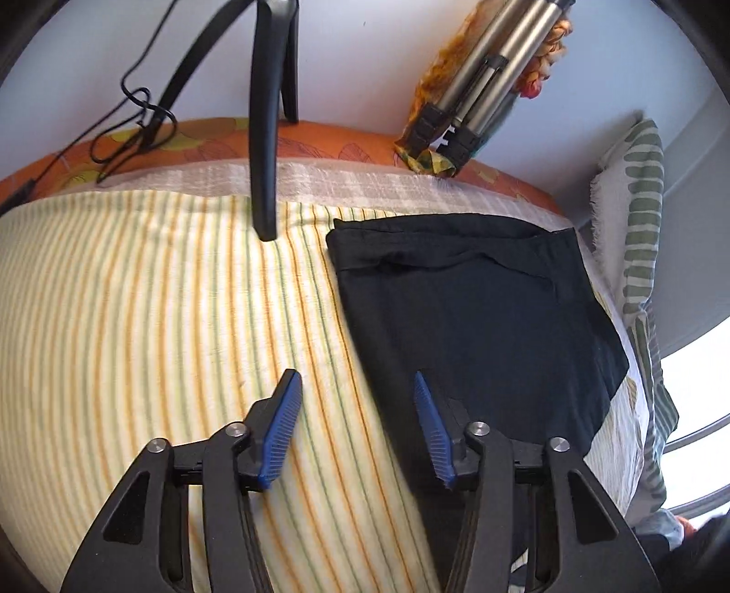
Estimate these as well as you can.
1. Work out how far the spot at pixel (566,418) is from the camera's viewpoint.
about 17 centimetres
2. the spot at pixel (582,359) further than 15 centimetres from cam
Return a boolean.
true
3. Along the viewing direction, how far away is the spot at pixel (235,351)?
about 12 centimetres
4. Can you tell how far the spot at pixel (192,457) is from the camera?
about 6 centimetres
